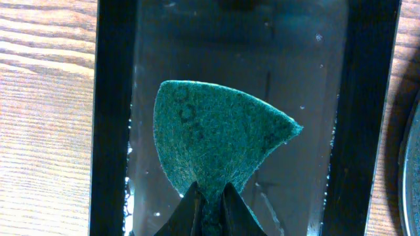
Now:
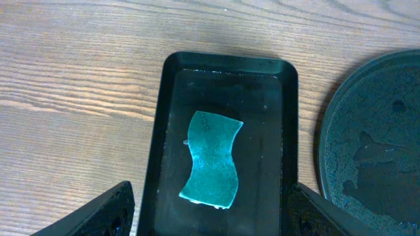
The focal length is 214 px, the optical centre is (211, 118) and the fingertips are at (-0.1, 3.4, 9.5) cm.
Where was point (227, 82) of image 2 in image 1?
[242, 0]
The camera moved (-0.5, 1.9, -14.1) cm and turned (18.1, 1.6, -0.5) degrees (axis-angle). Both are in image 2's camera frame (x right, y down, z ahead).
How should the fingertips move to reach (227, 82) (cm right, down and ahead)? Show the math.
Same point in image 1: (242, 0)
Lens distortion: small
Without the rotation = (242, 0) rotated by (-18.1, -1.6, 0.5) degrees = (233, 78)
Shift in x = 233 − 227 = 6 px, too small to triangulate
Depth ≈ 32.9 cm
Right of the camera = (x − centre x) × depth / focal length = (227 − 211) × 32.9 / 214 = 2.5 cm
Down from the camera = (y − centre y) × depth / focal length = (82 − 118) × 32.9 / 214 = -5.5 cm
Offset = (right, down, depth) − fingertips = (2.5, -5.5, 32.9) − (-0.1, 3.4, 9.5) = (2.6, -8.9, 23.4) cm
Between the fingers? no
